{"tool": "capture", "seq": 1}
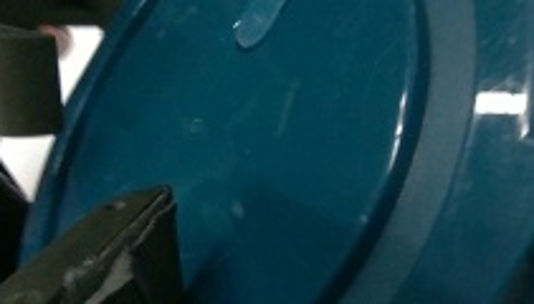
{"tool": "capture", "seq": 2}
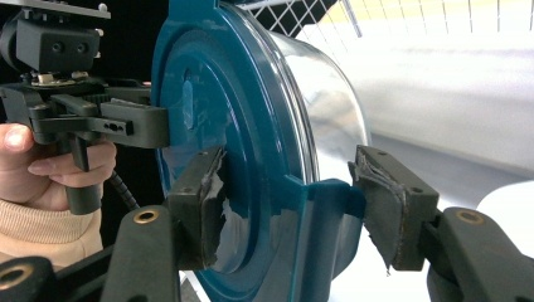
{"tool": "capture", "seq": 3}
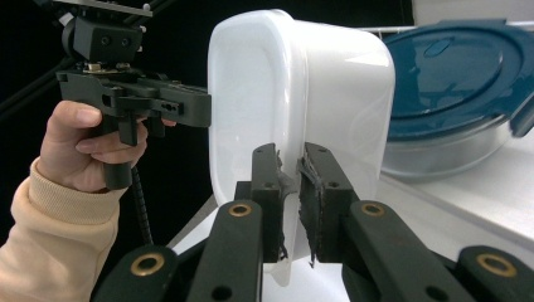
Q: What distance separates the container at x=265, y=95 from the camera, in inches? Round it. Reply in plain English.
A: Seen from the camera, the container at x=265, y=95 lies at a depth of 6 in.
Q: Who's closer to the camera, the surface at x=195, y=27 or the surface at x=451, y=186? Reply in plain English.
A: Weighing the surface at x=195, y=27 against the surface at x=451, y=186 for camera distance, the nearer is the surface at x=451, y=186.
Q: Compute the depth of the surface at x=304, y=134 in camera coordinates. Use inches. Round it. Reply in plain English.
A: The estimated depth of the surface at x=304, y=134 from the camera is 5 in.
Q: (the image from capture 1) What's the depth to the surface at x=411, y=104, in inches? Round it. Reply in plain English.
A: The camera is separated from the surface at x=411, y=104 by 3 in.
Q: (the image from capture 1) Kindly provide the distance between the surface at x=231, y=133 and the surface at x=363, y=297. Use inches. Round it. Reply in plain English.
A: The straight-line distance between the surface at x=231, y=133 and the surface at x=363, y=297 is 2 in.
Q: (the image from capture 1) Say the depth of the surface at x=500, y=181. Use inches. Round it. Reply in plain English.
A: From the lens, the surface at x=500, y=181 is about 3 in away.
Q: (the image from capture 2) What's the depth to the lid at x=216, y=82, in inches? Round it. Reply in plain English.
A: The lid at x=216, y=82 has a depth from the camera of 4 in.
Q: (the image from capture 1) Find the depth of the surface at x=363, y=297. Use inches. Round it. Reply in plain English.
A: The surface at x=363, y=297 lies at roughly 3 in from the camera.
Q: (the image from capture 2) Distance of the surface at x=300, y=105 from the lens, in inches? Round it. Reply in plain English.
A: The distance between the lens and the surface at x=300, y=105 is 3 in.
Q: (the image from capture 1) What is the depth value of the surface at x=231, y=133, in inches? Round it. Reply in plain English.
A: The range from the camera to the surface at x=231, y=133 is 4 in.
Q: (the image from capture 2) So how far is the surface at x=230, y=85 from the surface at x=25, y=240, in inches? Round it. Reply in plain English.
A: In the real scene, the surface at x=230, y=85 and the surface at x=25, y=240 are separated by 10 in, point to point.
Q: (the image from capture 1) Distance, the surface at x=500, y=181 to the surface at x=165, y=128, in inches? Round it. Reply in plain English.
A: The distance separating the surface at x=500, y=181 and the surface at x=165, y=128 is roughly 3 in.
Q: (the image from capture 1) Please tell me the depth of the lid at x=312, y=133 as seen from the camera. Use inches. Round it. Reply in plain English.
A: The camera sees the lid at x=312, y=133 at a depth of 4 in.
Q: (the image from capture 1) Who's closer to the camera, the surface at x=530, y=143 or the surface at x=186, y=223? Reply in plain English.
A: From the camera's viewpoint, the closer of the surface at x=530, y=143 and the surface at x=186, y=223 is the surface at x=530, y=143.
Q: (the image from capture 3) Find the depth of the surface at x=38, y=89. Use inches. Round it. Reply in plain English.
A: Looking through the camera, the surface at x=38, y=89 is about 34 in away.
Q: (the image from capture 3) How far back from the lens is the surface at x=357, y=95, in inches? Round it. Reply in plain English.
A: The surface at x=357, y=95 has a depth from the camera of 6 in.
